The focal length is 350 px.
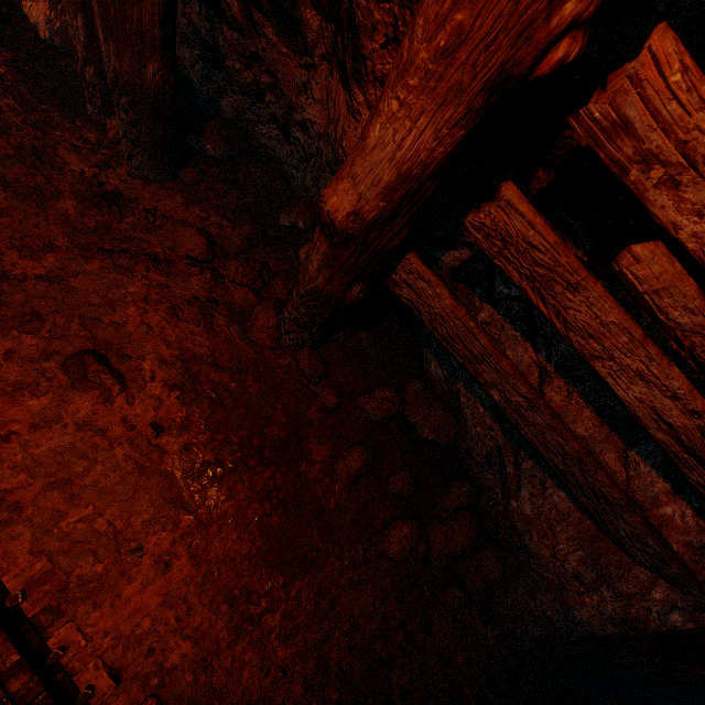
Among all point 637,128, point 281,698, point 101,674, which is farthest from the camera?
point 281,698

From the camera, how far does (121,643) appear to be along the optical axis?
1509 millimetres

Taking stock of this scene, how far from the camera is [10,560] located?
146 cm

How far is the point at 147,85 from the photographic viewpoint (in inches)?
75.6

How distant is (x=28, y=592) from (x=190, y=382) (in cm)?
107

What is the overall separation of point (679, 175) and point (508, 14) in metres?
0.64

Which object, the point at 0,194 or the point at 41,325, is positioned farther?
the point at 0,194

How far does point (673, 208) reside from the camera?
39.9 inches

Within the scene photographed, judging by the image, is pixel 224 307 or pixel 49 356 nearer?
pixel 49 356

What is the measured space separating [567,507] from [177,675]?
219 centimetres

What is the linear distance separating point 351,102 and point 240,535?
241 cm

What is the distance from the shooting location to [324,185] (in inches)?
102

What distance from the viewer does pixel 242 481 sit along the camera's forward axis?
1.92 metres

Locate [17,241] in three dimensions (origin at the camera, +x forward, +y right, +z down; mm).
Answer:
(2043, -1944, -642)

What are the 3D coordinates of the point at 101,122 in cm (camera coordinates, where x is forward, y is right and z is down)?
(247, -175, -161)

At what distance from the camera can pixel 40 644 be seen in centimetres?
139

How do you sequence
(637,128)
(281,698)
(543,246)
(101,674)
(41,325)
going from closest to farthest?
(637,128), (543,246), (101,674), (281,698), (41,325)

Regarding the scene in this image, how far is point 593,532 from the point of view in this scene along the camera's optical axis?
1986 mm

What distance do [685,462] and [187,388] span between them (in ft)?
7.76

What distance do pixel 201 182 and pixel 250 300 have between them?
3.39 feet

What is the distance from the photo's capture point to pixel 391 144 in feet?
3.61

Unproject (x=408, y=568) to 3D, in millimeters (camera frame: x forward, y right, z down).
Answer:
(2193, 346, 1347)

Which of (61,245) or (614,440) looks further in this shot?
(61,245)
